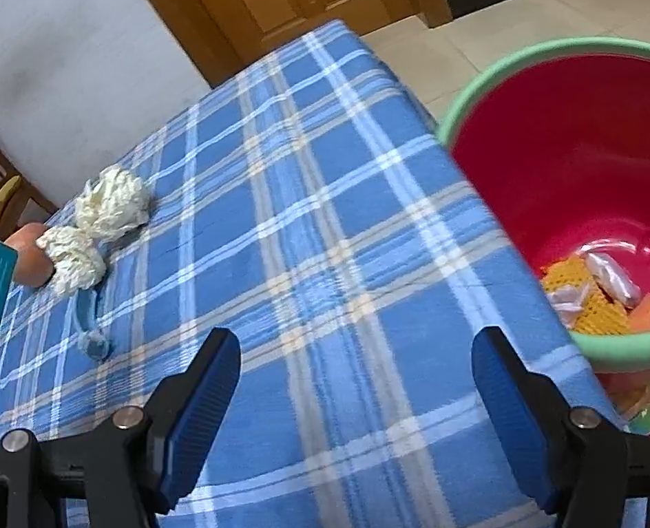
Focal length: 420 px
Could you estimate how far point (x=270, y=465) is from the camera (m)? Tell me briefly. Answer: Around 0.172 m.
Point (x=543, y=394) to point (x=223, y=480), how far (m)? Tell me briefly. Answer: About 0.154 m.
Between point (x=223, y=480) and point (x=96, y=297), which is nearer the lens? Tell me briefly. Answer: Pretty sure it's point (x=223, y=480).
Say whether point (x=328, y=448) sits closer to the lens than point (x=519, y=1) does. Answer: Yes.
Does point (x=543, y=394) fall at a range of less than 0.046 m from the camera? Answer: No.
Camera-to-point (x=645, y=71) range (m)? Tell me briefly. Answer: It's 0.224 m away.
